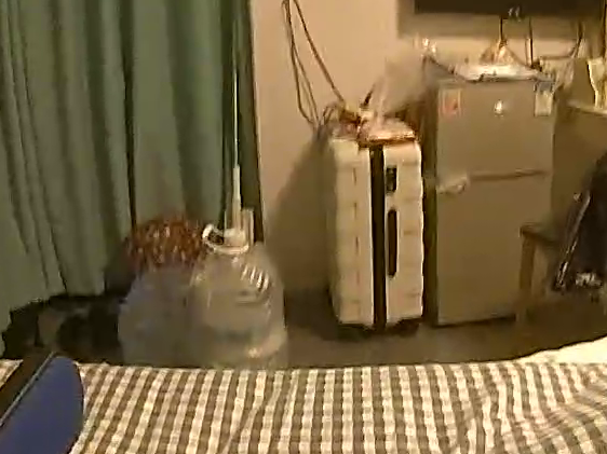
Q: In a list sorted by decreasing x-coordinate, would an object exactly at the image centre come before or after the small grey fridge at <487, 132>?
A: after
Q: Suppose a toy car drives from the small grey fridge at <487, 132> straight to the photo's left side. Does it have to cross the middle of the photo?
A: yes
